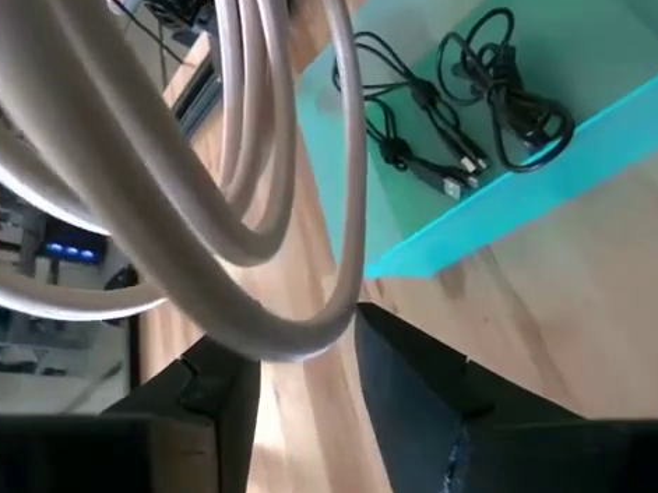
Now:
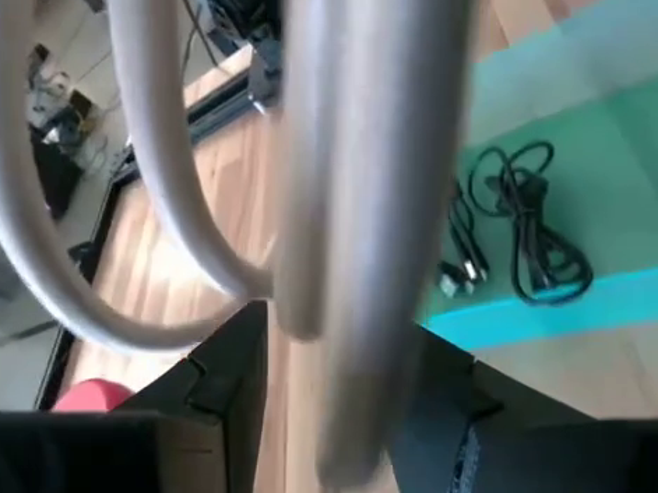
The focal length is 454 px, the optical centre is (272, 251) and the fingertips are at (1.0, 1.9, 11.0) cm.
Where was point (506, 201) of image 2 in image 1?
[477, 83]
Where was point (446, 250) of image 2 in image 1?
[439, 154]
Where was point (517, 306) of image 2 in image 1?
[511, 179]
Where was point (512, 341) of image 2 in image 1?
[526, 218]
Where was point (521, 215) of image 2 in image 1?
[492, 89]
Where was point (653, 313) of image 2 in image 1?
out of view
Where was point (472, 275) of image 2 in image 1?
[471, 169]
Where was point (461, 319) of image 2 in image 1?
[463, 213]
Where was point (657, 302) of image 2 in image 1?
[655, 125]
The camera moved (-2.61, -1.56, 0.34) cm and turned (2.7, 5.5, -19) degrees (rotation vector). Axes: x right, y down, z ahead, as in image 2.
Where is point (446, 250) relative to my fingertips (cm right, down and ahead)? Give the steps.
Match in image 1: (439, 154)
Lens distortion: small
With the camera's turn undone = (439, 154) rotated by (-2.7, -5.5, 19) degrees = (409, 229)
Disparity in x = 409 − 446 = -37 px
Pixels from centre = 409 − 272 = 137 px
Depth = (focal length × move right − pixels from centre × move ahead) ÷ disparity = (454 × (-2.61) − 137 × 0.34) ÷ (-37) = (-1184.94 − 46.58) ÷ (-37) = -1231.52 ÷ (-37) = 33.3 cm
Right of the camera = (x − centre x) × depth ÷ focal length = (446 − 272) × 33.3 ÷ 454 = 12.8 cm
Down from the camera = (y − centre y) × depth ÷ focal length = (250 − 251) × 33.3 ÷ 454 = -0.1 cm
From the fingertips = (right, down, depth) − fingertips = (12.8, -0.1, 33.3) − (1.0, 1.9, 11.0) = (11.8, -2.0, 22.3) cm
Is that point where the fingertips would close? no
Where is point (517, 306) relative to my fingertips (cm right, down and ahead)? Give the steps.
Match in image 1: (511, 179)
Lens distortion: small
With the camera's turn undone = (511, 179) rotated by (-2.7, -5.5, 19) degrees = (464, 274)
Disparity in x = 464 − 517 = -53 px
Pixels from centre = 464 − 272 = 192 px
Depth = (focal length × move right − pixels from centre × move ahead) ÷ disparity = (454 × (-2.61) − 192 × 0.34) ÷ (-53) = (-1184.94 − 65.28) ÷ (-53) = -1250.22 ÷ (-53) = 23.6 cm
Right of the camera ≈ 12.9 cm
Down from the camera ≈ 2.9 cm
From the fingertips = (right, down, depth) − fingertips = (12.9, 2.9, 23.6) − (1.0, 1.9, 11.0) = (11.9, 1.0, 12.6) cm
Is that point where the fingertips would close? no
